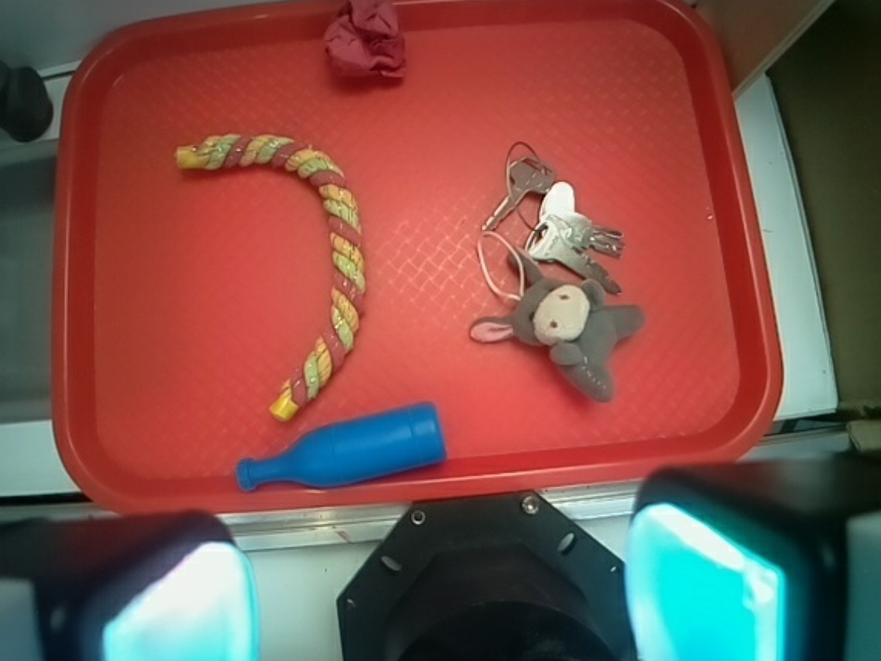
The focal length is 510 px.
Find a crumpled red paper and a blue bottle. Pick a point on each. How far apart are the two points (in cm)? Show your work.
Crumpled red paper: at (364, 36), depth ≈ 27.1 cm
Blue bottle: at (348, 447), depth ≈ 25.3 cm
Difference across the image ≈ 21.9 cm
Depth difference = 27.1 - 25.3 = 1.8 cm
Straight-line distance = sqrt(difference across the image^2 + depth difference^2) = sqrt(21.9^2 + 1.8^2) = 22.0 cm
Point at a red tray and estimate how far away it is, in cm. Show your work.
Pixel: (114, 467)
Edge pixels: (55, 271), (756, 221)
Span in the image = sqrt((756 - 55)^2 + (271 - 221)^2) = 703 px
Physical span ≈ 39.7 cm
Distance = focal length * physical span / span in the image = 510 * 39.7 / 703 = 28.8 cm
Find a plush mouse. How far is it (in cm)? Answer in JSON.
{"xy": [572, 327], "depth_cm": 24.9}
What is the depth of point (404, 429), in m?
0.255
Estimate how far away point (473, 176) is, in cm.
29.2
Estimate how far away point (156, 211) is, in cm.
28.7
